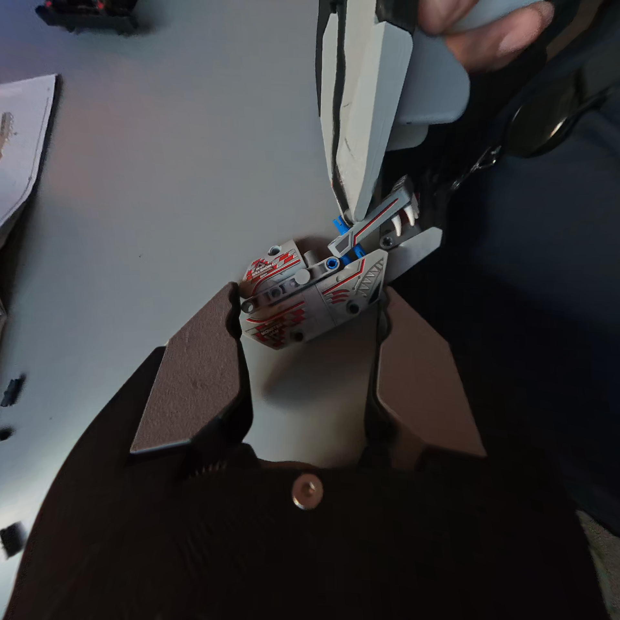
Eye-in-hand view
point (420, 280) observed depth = 14.1 centimeters
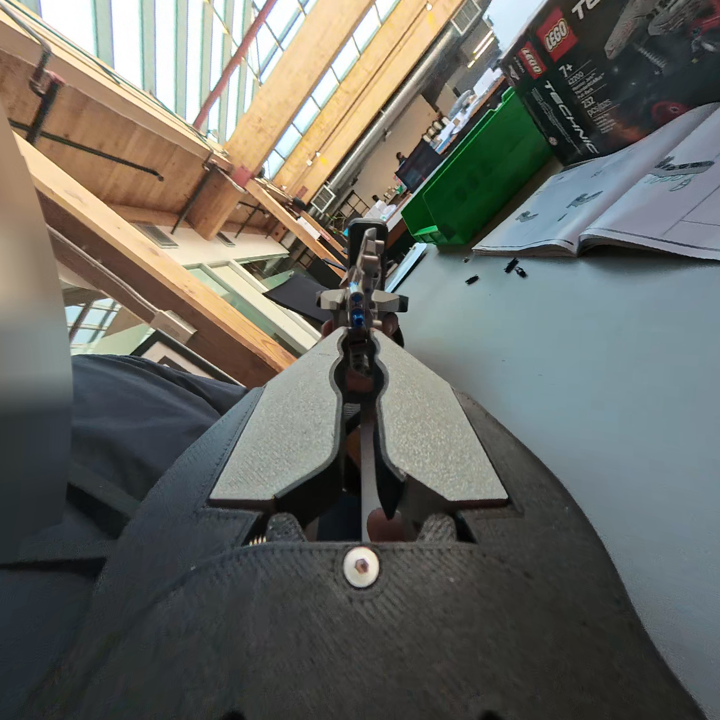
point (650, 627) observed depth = 8.5 centimeters
